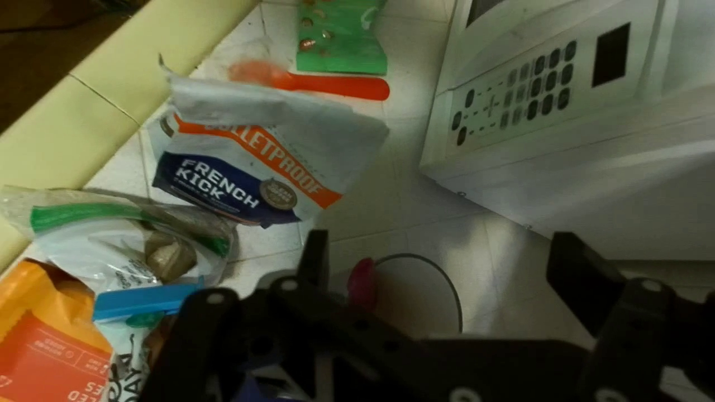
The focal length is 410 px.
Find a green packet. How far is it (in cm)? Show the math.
Position in the image: (341, 38)
Edges: (296, 38), (376, 38)
Span in the image = 376 - 296 = 80 px
True span ~ 7.2 cm
Distance from the camera = focal length * true span / span in the image = 410 * 7.2 / 80 = 36.9 cm
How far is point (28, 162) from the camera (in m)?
0.264
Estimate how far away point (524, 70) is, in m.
0.309
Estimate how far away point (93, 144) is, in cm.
28.4
